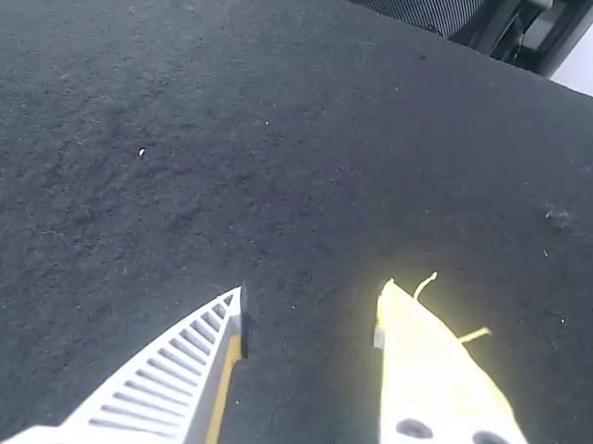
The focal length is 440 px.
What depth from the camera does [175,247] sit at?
0.662ft

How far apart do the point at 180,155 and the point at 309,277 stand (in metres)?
0.094

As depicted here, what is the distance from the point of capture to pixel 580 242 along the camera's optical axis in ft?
0.866

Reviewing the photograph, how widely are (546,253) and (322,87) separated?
6.56 inches

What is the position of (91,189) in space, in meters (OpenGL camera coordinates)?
(-0.098, 0.016, -0.209)

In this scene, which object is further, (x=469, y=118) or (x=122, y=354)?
(x=469, y=118)

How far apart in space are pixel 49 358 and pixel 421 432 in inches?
5.69

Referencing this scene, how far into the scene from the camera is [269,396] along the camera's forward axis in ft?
0.576

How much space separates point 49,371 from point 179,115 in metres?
0.145

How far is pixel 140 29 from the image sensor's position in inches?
11.04

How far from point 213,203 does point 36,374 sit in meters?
0.103

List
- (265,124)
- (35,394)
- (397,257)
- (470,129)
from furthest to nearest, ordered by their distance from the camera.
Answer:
1. (470,129)
2. (265,124)
3. (397,257)
4. (35,394)

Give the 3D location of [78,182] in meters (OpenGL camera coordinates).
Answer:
(-0.104, 0.019, -0.210)

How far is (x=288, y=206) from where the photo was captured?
0.229 meters

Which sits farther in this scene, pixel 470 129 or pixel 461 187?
pixel 470 129

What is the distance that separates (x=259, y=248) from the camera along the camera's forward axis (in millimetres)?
211

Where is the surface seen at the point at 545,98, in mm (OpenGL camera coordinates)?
(188, 94, -339)

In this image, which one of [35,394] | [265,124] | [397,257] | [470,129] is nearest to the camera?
[35,394]

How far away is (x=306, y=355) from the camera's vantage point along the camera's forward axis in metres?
0.187

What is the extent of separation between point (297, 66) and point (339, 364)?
19.7 cm

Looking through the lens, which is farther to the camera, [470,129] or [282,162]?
[470,129]

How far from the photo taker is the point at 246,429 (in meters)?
0.167

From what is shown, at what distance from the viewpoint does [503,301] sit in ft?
0.747
